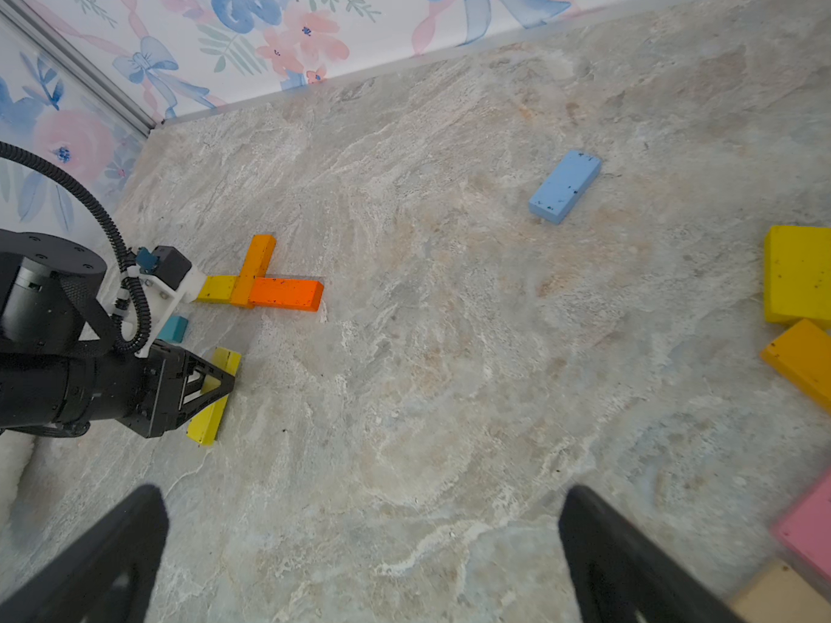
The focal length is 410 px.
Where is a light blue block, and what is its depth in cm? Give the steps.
Location: (565, 185)
Edge pixels: (541, 216), (588, 155)
Apparent size = √((588 − 541)² + (216 − 155)²) = 77 px
Actual size ≈ 6.8 cm
Distance from the camera = focal length × actual size / apparent size = 410 × 6.8 / 77 = 36.2 cm
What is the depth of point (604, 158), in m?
0.371
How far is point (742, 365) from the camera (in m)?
0.270
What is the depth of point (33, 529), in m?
0.484
